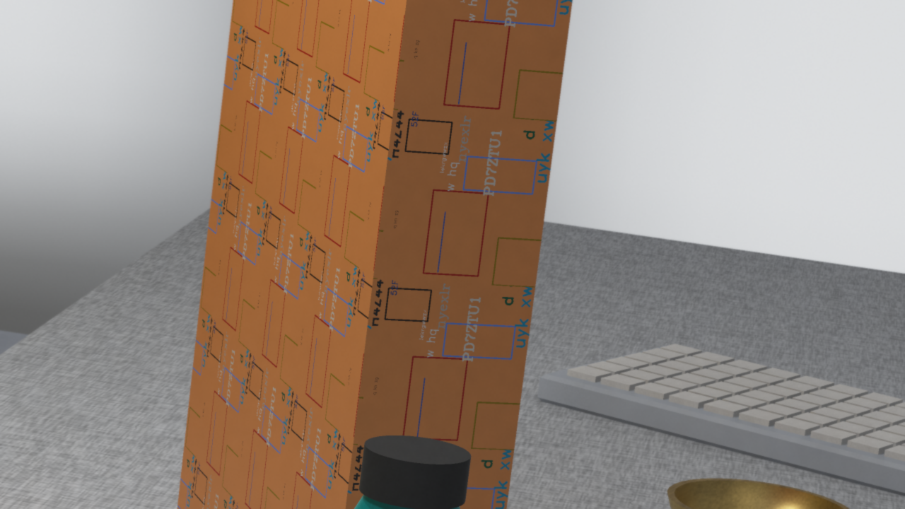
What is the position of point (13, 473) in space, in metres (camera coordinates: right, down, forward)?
(-0.180, 0.090, 1.282)

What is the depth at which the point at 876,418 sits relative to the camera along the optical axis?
4.940 feet

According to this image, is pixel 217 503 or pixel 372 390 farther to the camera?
pixel 217 503

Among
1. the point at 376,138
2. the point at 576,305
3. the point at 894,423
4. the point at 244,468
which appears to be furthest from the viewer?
the point at 576,305

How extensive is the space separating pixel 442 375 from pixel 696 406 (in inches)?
20.18

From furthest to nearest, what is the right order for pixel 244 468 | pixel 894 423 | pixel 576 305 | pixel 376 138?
pixel 576 305
pixel 894 423
pixel 244 468
pixel 376 138

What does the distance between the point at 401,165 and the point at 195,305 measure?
0.688 metres

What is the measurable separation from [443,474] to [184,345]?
2.321 ft

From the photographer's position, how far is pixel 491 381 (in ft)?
3.287

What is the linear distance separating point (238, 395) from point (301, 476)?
3.26 inches

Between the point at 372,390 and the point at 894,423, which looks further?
the point at 894,423

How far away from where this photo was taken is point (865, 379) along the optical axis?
5.496 feet

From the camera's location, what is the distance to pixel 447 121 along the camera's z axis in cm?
97.8

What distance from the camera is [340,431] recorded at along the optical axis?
1.004 meters

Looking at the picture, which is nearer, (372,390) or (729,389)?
(372,390)

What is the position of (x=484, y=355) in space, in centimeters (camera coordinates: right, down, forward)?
(1.0, 3.2, 99.9)

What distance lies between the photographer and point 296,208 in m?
1.061

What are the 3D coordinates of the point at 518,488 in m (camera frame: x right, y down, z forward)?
(0.029, 0.102, 1.359)

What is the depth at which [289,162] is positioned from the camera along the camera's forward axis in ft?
3.517

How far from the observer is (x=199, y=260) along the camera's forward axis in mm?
1775

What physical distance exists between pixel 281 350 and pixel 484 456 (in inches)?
3.86

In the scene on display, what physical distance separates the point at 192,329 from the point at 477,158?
2.068 ft

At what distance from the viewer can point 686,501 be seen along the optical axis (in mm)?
1310
